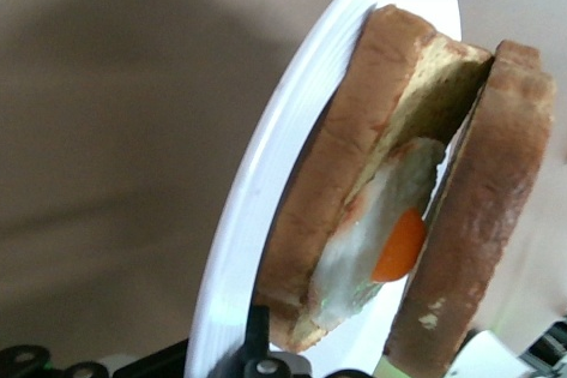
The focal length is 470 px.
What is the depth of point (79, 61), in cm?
19.4
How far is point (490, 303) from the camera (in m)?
0.725
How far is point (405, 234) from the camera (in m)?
0.144
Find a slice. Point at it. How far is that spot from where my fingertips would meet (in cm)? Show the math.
Where the fingertips would meet: at (239, 348), depth ~ 16.4 cm
Slice: at (498, 159), depth ~ 12.6 cm
Ahead = object depth - fingertip depth = 12.6 - 16.4 = -3.8 cm
Right of the fingertips ~ 7.3 cm
Down from the fingertips ~ -6.6 cm
Straight-line distance = sqrt(ahead**2 + right**2 + down**2) = sqrt((-3.8)**2 + 7.3**2 + (-6.6)**2) = 10.5 cm
